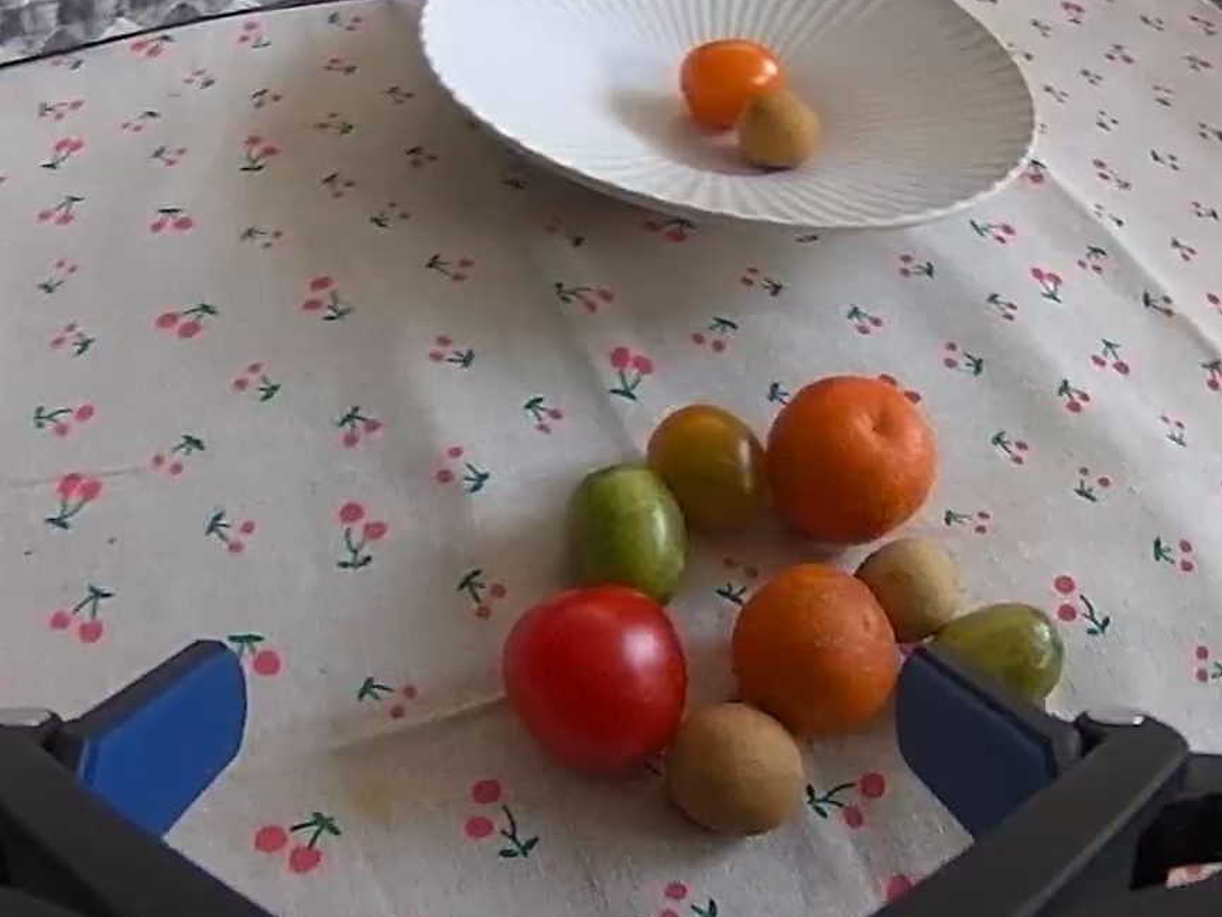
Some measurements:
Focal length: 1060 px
Prompt: If a laser pointer's dot moved from the small orange @ (811, 645) to the red tomato @ (591, 664) on a screen displaying this picture, would it travel right or left?
Response: Left

Prompt: In a horizontally flipped copy of this photo, is the red tomato @ (591, 664) to the left or right of the small orange @ (811, 645)?
Response: Right

Prompt: In a nearest-first ordering of the small orange @ (811, 645) and the orange tomato-like fruit @ (725, 71) by distance from the camera, would placing the orange tomato-like fruit @ (725, 71) first be correct or wrong?
Response: Wrong

Prompt: Dragging both straight at the camera, does the orange tomato-like fruit @ (725, 71) reach it before the red tomato @ (591, 664)?
Response: No

